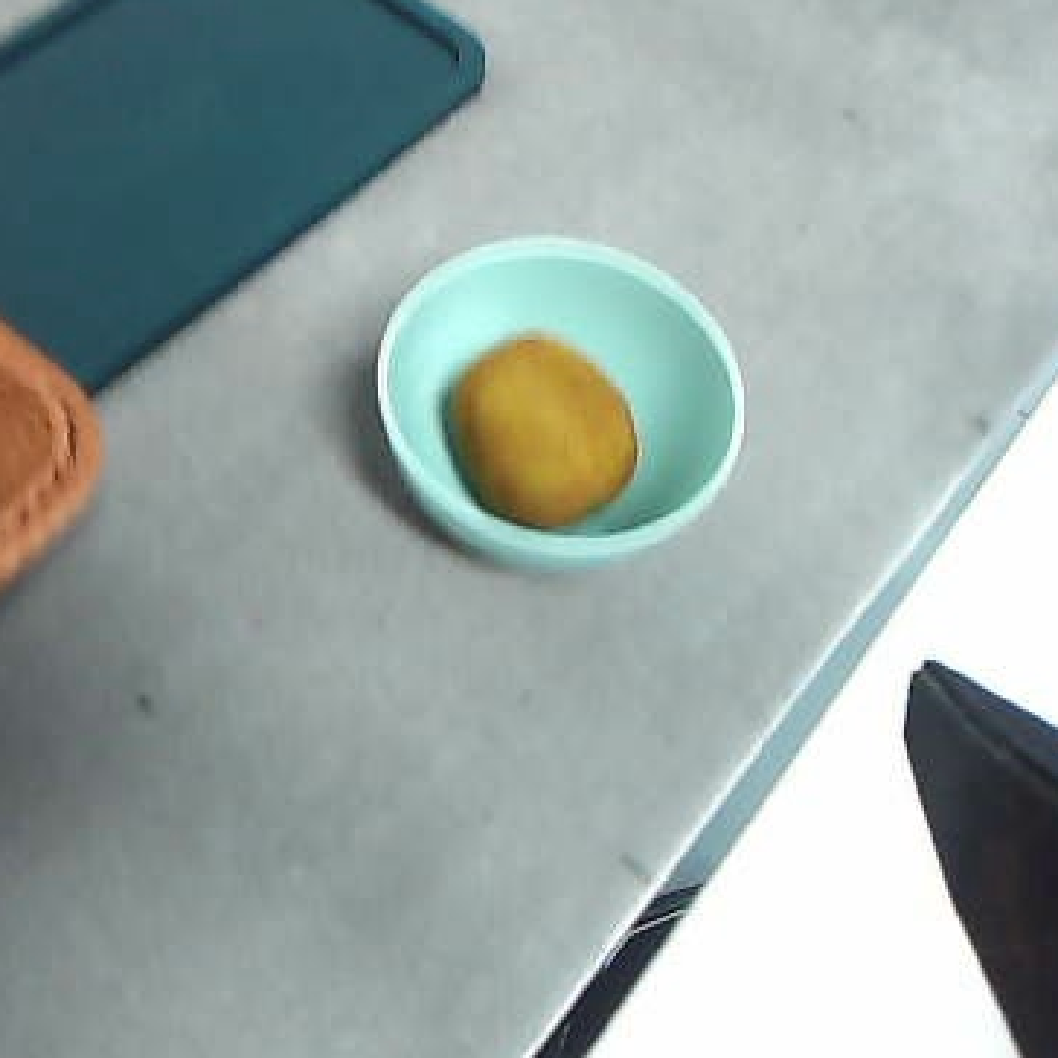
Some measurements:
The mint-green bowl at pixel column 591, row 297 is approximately 4.7 inches in width.
